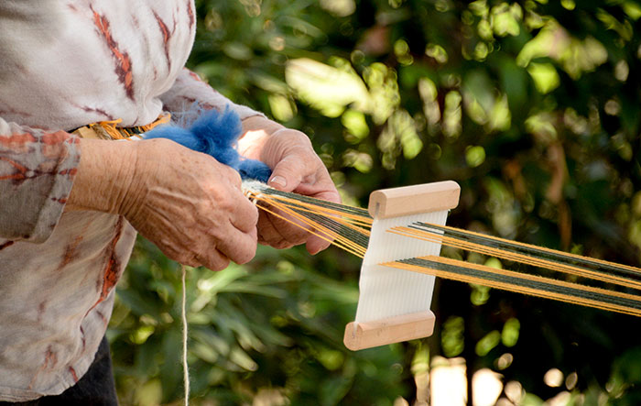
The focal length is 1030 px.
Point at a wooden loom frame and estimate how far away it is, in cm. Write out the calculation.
Location: (391, 210)
Edge pixels: (382, 344), (420, 184)
Apparent span = √((420 − 382)² + (344 − 184)²) = 164 px
True span ≈ 12.5 cm
Depth = focal length × true span ÷ apparent span = 1030 × 12.5 ÷ 164 = 78.5 cm
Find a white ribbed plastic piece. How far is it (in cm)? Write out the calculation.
Location: (392, 280)
Edge pixels: (378, 319), (416, 214)
Apparent span = √((416 − 378)² + (319 − 214)²) = 112 px
True span ≈ 8.7 cm
Depth = focal length × true span ÷ apparent span = 1030 × 8.7 ÷ 112 = 80.0 cm
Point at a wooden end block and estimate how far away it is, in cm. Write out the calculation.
Location: (414, 199)
Edge pixels: (367, 207), (460, 192)
Apparent span = √((460 − 367)² + (207 − 192)²) = 94 px
True span ≈ 7.0 cm
Depth = focal length × true span ÷ apparent span = 1030 × 7.0 ÷ 94 = 76.7 cm
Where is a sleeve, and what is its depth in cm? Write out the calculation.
Location: (199, 97)
Edge pixels: (168, 90), (264, 115)
Apparent span = √((264 − 168)² + (115 − 90)²) = 99 px
True span ≈ 9.6 cm
Depth = focal length × true span ÷ apparent span = 1030 × 9.6 ÷ 99 = 99.9 cm
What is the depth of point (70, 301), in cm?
85.7
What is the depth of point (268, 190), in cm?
85.2
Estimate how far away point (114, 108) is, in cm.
83.3
